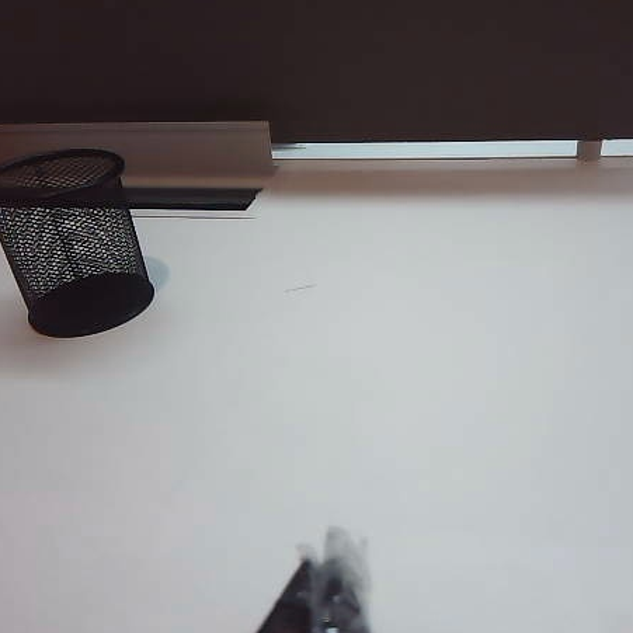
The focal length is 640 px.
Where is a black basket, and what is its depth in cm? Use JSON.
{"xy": [56, 204], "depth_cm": 38.4}
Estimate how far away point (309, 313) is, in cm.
43.8
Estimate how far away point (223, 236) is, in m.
0.549
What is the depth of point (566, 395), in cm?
35.3
